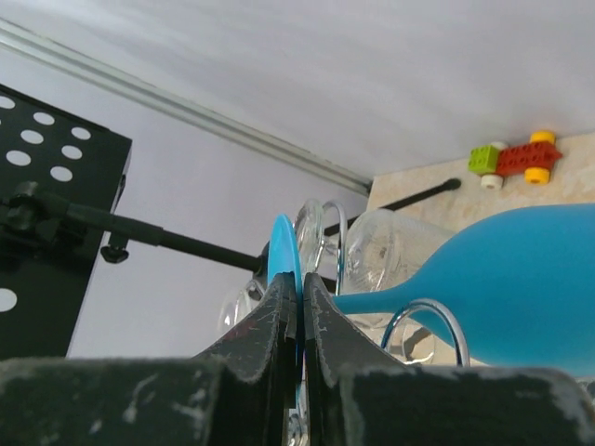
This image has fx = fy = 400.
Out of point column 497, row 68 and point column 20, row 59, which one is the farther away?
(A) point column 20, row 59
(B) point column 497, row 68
A

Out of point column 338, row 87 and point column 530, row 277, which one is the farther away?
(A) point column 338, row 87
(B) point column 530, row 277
A

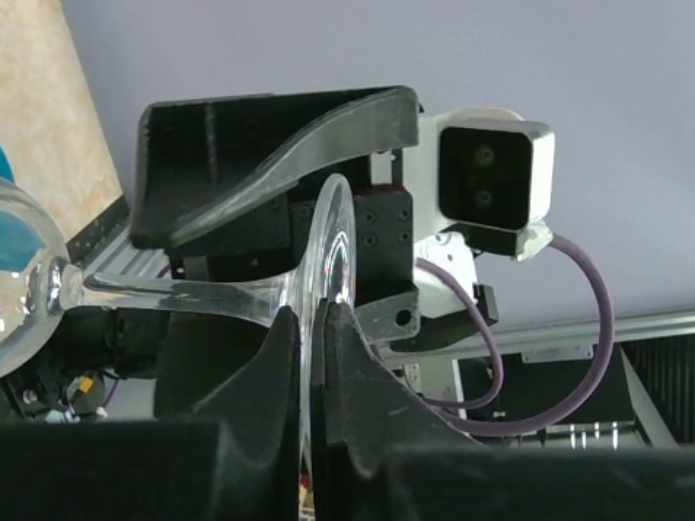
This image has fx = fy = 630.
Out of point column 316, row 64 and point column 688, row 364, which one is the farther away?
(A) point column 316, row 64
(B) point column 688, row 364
B

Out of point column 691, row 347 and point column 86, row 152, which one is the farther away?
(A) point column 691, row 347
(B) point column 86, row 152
A

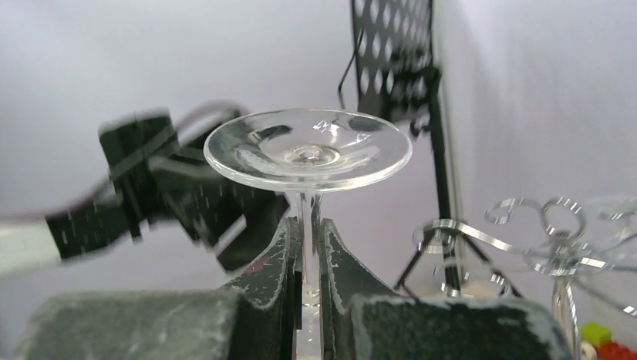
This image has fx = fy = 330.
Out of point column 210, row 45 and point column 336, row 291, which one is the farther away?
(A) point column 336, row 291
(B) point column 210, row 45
B

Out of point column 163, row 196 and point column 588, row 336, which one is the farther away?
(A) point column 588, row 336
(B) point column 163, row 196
A

